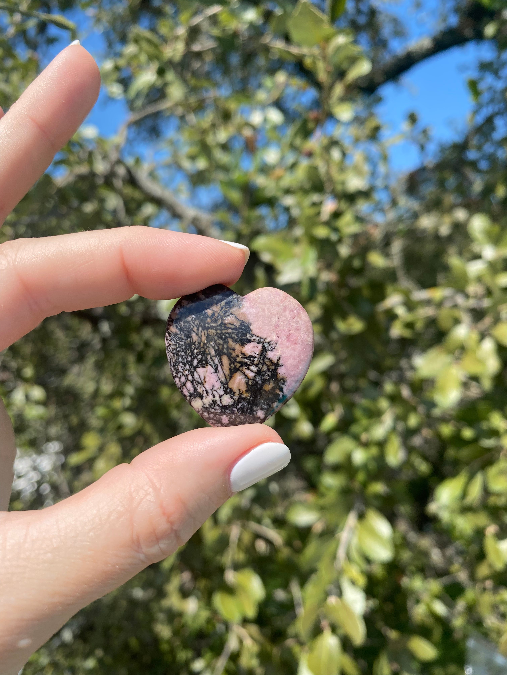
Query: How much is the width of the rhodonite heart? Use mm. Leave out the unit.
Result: 30
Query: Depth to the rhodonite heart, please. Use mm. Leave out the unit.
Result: 115
